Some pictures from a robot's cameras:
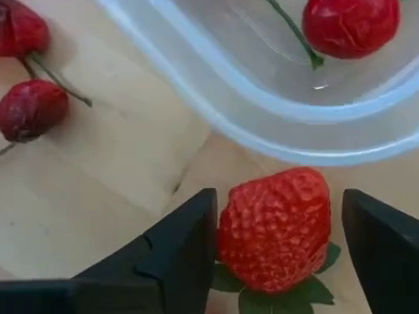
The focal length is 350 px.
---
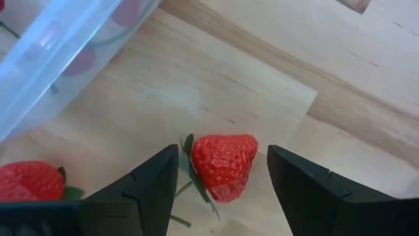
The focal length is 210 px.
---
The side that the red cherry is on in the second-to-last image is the right.
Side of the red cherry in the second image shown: left.
